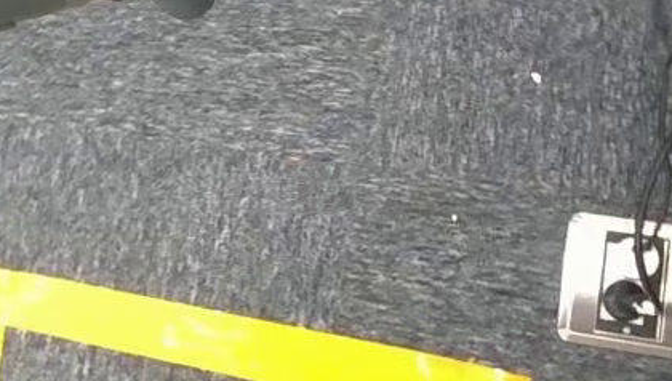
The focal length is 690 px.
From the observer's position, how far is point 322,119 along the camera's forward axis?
0.690 metres

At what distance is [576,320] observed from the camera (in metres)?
0.630

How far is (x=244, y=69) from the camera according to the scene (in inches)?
27.98

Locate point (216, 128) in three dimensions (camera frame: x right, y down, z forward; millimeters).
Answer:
(-124, -64, 708)

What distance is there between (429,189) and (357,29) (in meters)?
0.177

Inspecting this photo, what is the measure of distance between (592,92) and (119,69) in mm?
483

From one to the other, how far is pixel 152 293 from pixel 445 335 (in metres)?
0.294

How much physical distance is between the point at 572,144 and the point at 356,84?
21.3 centimetres

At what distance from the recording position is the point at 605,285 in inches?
24.78

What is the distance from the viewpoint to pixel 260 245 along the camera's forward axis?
685 mm

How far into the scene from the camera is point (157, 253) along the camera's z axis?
703mm

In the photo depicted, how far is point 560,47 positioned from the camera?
2.178ft

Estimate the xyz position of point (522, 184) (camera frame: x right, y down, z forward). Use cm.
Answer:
(17.3, -0.5, 65.3)

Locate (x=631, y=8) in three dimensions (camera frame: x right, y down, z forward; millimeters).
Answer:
(277, -171, 659)

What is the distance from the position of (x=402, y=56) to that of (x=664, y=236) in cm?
29.2

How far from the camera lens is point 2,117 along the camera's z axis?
75.7 centimetres

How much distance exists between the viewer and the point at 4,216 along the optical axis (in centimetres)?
74.1

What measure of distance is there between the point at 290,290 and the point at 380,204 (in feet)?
0.398
